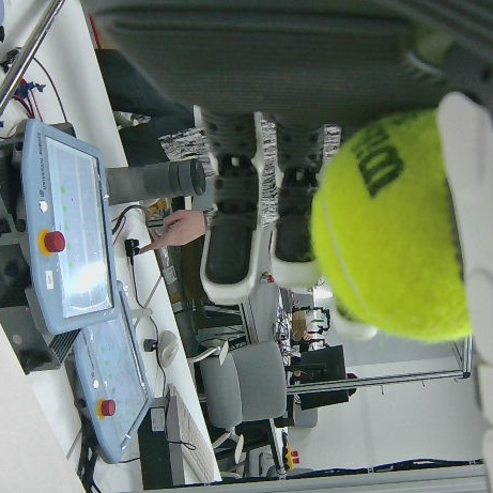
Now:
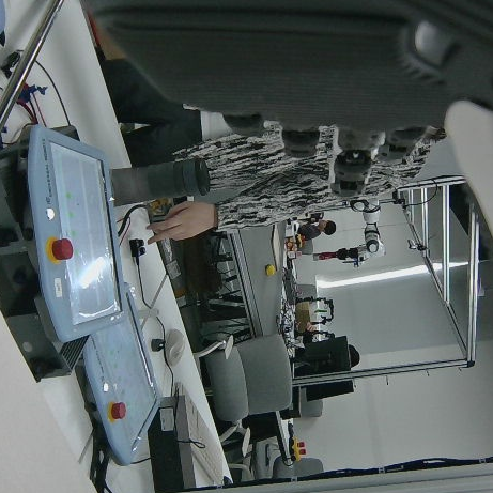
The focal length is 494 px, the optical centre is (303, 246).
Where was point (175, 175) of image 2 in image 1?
[171, 175]
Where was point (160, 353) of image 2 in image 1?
[153, 353]
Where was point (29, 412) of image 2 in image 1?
[16, 403]
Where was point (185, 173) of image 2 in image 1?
[181, 173]
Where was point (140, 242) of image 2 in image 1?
[135, 242]
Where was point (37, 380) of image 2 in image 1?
[27, 373]
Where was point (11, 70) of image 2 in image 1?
[9, 65]
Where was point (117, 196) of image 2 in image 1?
[112, 194]
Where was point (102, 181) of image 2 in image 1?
[97, 178]
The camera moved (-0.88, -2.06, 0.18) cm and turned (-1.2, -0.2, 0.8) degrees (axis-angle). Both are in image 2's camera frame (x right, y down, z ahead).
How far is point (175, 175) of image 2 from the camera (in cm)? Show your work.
Match in image 1: (171, 175)
Lens distortion: small
Corrected for the turn = (171, 175) rotated by (1.2, 0.2, -0.8) degrees = (171, 166)
Disparity in y = 166 - 175 = -9 px, too small to triangulate
Depth ≈ 103.8 cm
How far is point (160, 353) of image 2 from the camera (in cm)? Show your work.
Match in image 1: (153, 353)
Lens distortion: small
Corrected for the turn = (153, 353) rotated by (1.2, 0.2, -0.8) degrees = (157, 344)
Disparity in y = 344 - 353 = -9 px, too small to triangulate
Depth ≈ 128.5 cm
